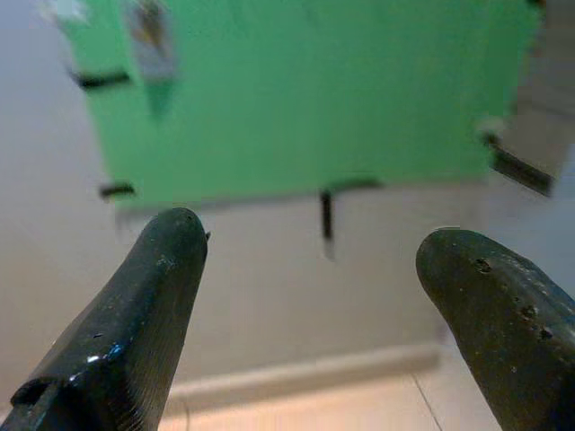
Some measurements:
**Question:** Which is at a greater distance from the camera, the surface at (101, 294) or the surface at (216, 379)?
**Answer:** The surface at (216, 379) lies farther out.

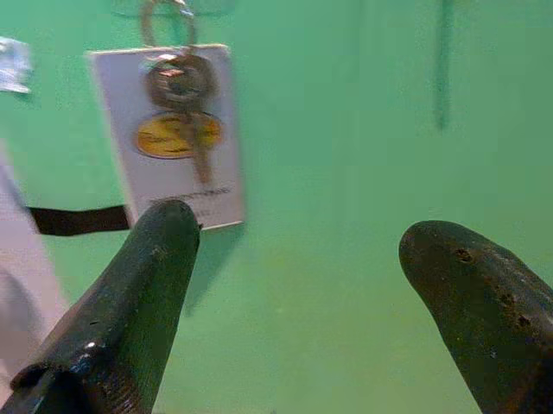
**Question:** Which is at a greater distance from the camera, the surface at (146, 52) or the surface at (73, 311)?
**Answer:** The surface at (146, 52) lies farther out.

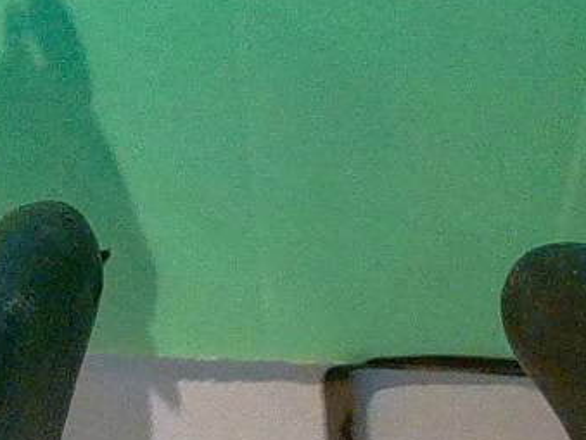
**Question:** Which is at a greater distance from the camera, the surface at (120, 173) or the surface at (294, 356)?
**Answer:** The surface at (294, 356) lies farther out.

